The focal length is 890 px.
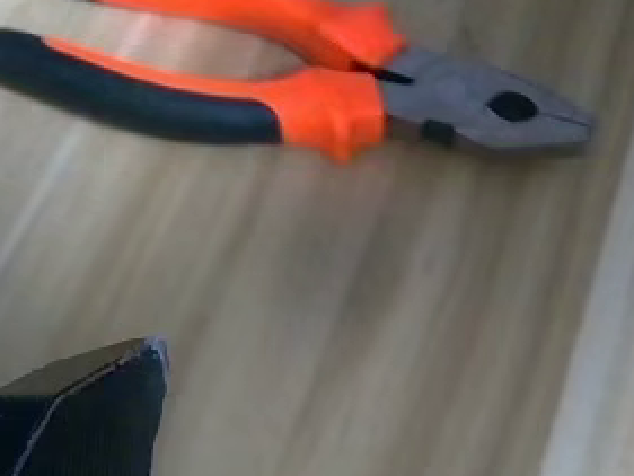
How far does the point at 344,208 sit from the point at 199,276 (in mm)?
42

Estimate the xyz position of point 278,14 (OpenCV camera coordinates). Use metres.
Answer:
(-0.010, -0.059, 0.240)

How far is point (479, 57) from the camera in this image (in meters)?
0.259

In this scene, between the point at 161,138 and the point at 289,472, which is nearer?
the point at 289,472

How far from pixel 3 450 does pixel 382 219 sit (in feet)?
0.560

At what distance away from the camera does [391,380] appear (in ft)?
0.710

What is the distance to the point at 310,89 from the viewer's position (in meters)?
0.224

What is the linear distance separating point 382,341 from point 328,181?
47 mm

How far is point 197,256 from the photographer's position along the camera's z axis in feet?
0.753

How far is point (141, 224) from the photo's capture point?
9.16 inches

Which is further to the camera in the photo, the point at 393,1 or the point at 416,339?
the point at 393,1

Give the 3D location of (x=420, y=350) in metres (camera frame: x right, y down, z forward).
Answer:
(0.026, 0.028, 0.220)

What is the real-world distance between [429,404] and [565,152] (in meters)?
0.075

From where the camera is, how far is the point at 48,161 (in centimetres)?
24.0

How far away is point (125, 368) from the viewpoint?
3.70 inches

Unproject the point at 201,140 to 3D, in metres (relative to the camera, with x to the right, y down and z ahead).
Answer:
(-0.029, -0.024, 0.231)

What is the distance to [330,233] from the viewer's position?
0.233 m

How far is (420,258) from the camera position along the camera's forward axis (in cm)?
23.0

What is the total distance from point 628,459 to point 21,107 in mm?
182

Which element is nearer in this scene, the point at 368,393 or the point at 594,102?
the point at 368,393
